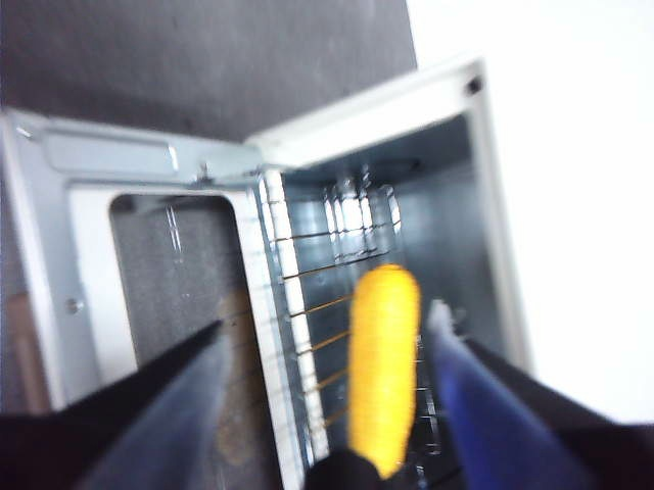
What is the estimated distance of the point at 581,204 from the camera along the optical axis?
234 mm

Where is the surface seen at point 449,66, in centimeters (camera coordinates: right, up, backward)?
(6.1, 9.5, -24.9)

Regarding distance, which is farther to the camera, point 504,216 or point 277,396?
point 277,396

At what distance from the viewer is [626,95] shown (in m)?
0.22

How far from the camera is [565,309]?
24.4cm

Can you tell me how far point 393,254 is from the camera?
498 millimetres

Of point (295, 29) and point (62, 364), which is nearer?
point (62, 364)

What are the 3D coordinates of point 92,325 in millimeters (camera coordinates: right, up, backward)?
(-115, -39, -219)

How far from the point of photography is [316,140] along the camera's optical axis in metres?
0.30

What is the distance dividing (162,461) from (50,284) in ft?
0.49

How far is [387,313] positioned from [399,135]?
11.4 centimetres

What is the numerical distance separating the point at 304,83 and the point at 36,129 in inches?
11.85

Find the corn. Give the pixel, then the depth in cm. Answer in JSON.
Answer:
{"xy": [383, 369], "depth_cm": 29.4}

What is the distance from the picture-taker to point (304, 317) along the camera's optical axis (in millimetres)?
331

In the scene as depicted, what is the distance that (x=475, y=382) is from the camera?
102 millimetres

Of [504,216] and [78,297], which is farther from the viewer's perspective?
[504,216]

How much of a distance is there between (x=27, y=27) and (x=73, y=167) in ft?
0.31

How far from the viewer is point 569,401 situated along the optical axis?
0.09 meters
